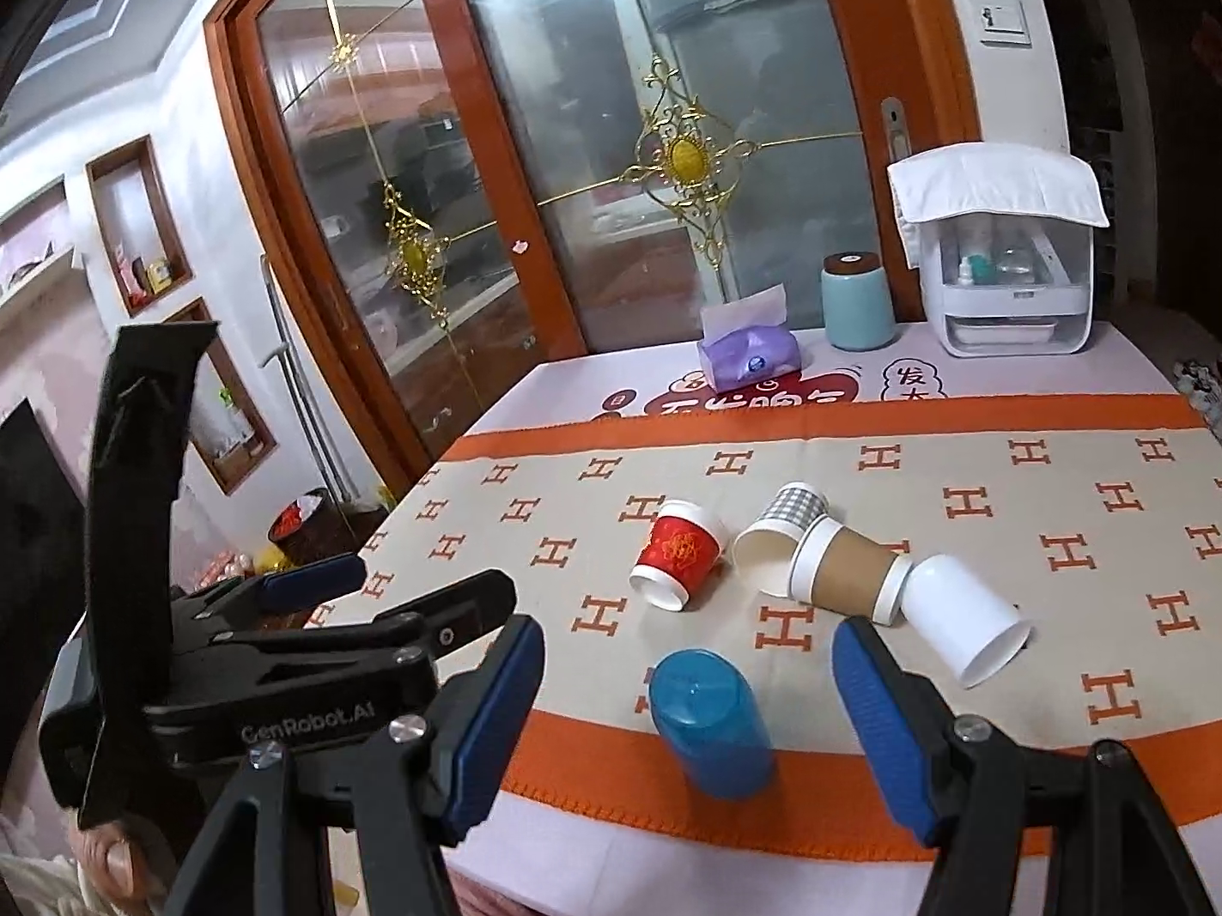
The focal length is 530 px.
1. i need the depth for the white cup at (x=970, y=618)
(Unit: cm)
30.0
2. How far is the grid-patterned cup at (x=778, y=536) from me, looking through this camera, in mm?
394
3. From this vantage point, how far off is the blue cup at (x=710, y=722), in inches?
9.9
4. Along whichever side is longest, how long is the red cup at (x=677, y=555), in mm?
93
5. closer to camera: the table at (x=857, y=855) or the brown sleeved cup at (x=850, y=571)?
table
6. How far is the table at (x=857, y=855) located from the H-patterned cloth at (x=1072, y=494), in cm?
38.1
